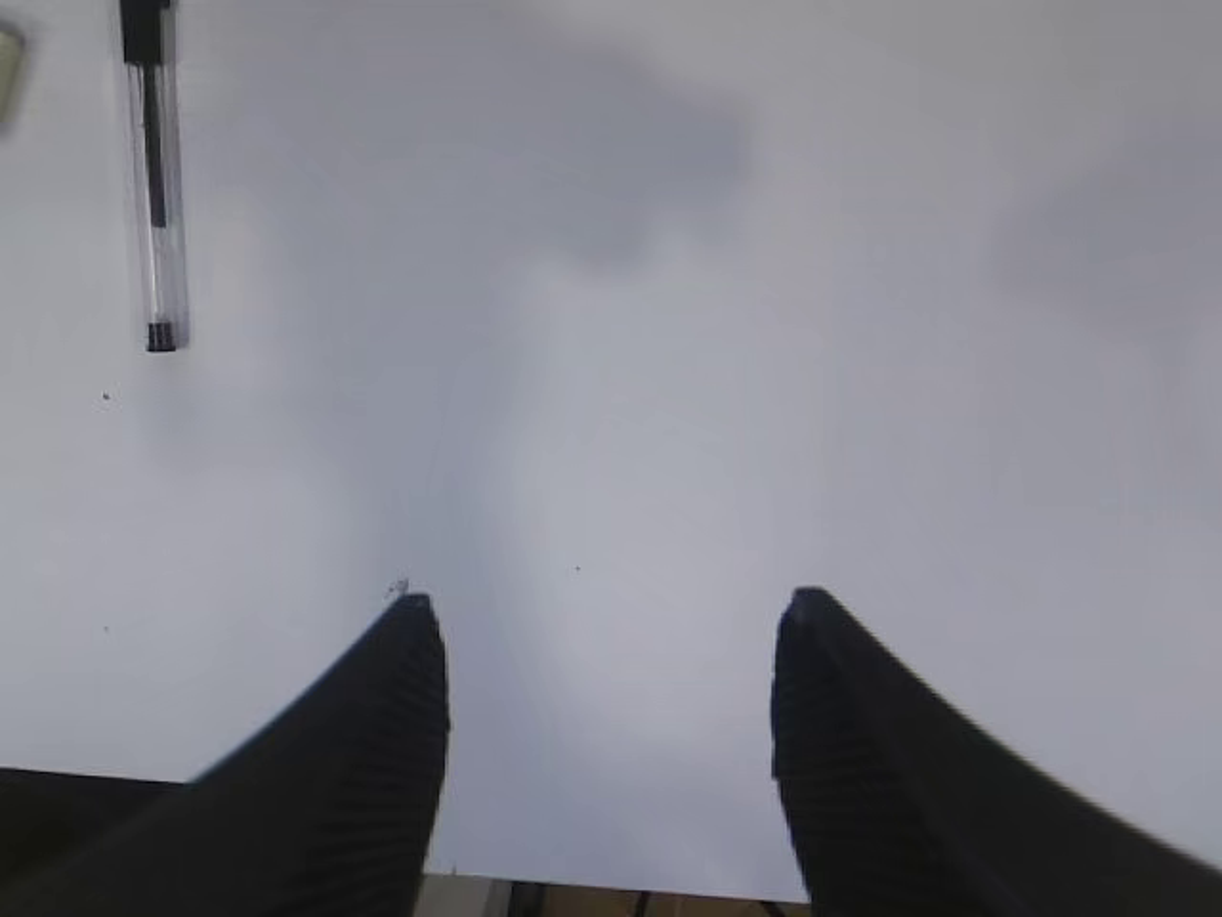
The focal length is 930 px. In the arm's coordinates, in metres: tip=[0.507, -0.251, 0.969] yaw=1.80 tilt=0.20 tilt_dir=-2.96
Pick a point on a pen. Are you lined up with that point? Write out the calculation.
Pen: at (146, 39)
Where the gripper would land: (589, 374)
Error right in the image ≈ -0.126 m
Error up in the image ≈ 0.096 m
Image right, in the arm's axes = (cos(yaw), sin(yaw)) = (cos(1.80), sin(1.80)) = (-0.227, 0.974)
Image up, in the arm's axes = (-sin(yaw), cos(yaw)) = (-0.974, -0.227)
Move = error right * image right + error up * image up = -0.126 * (-0.227, 0.974) + 0.096 * (-0.974, -0.227) = (-0.065, -0.145) m
New position = tip + move = (0.507, -0.251) + (-0.065, -0.145) = (0.442, -0.396) m
Distance to move = sqrt((-0.065)^2 + (-0.145)^2) = 0.159 m
Lined up (within 0.02 m)? 0.159 >= 0.02, so no
